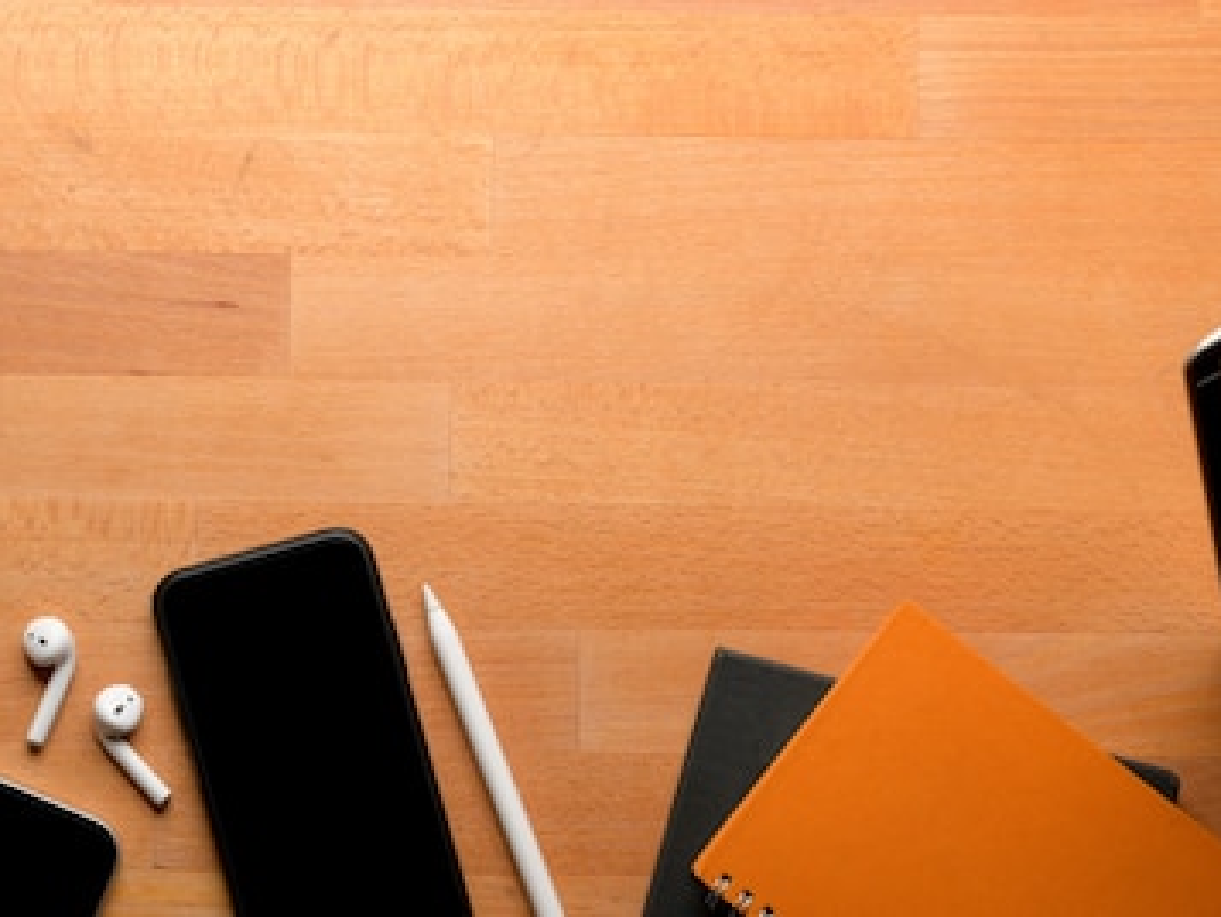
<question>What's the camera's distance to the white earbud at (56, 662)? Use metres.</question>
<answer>About 0.846 m.</answer>
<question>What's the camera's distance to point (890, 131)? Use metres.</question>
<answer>About 0.860 m.</answer>
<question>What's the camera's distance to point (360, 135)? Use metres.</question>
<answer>About 0.859 m.</answer>
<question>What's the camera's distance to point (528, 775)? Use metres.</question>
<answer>About 0.846 m.</answer>
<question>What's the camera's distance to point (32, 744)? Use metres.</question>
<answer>About 0.849 m.</answer>
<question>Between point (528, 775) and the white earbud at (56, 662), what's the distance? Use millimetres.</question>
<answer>About 149 mm.</answer>
